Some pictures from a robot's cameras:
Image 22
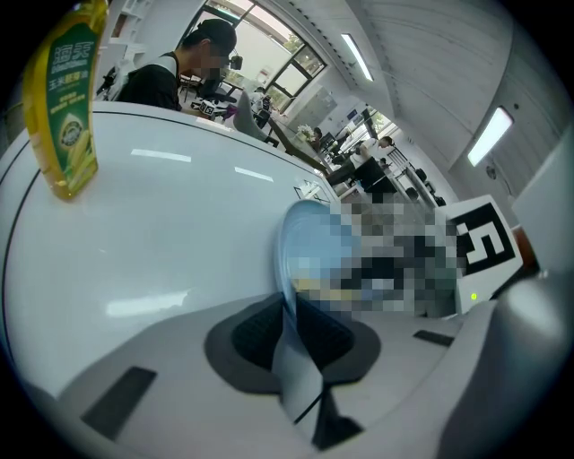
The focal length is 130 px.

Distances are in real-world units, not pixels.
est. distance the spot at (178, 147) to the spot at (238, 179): 10 cm
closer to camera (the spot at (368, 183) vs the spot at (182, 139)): The spot at (182, 139)
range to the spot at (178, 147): 14 cm
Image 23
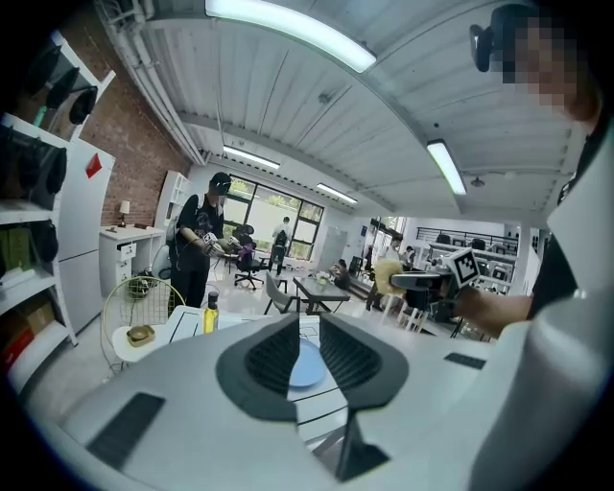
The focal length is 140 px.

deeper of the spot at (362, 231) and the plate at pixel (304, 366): The spot at (362, 231)
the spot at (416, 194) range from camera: 285 cm
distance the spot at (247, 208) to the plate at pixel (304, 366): 471 cm
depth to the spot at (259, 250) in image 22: 15 cm
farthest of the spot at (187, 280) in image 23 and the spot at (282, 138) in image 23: The spot at (282, 138) in image 23
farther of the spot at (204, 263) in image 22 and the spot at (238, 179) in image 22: The spot at (238, 179) in image 22
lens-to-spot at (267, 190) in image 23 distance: 453 cm
